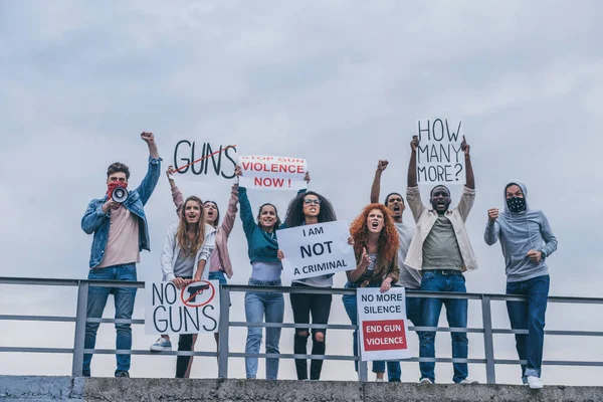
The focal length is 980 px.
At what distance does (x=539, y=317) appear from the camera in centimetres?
1130

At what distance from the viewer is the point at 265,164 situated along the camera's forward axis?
1195 cm

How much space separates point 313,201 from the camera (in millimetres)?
11438

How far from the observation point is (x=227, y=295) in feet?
35.6

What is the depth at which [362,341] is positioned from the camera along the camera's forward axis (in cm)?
1095

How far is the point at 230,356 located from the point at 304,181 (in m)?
2.67

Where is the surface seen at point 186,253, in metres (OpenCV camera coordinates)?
(-1.29, 0.59, 10.94)

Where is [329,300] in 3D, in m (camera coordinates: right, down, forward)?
(0.31, 1.13, 11.02)

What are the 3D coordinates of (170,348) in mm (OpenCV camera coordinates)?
(-1438, 1615, 10703)

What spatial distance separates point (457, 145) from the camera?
40.4 feet

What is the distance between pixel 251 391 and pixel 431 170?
3.57 metres

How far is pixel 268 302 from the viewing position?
10938 millimetres

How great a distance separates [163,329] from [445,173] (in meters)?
3.97

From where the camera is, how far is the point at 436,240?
37.6 ft

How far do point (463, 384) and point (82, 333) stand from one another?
4222 millimetres

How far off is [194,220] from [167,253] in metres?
0.48

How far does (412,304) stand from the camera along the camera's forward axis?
11.5m

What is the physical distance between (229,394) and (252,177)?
2.77 meters
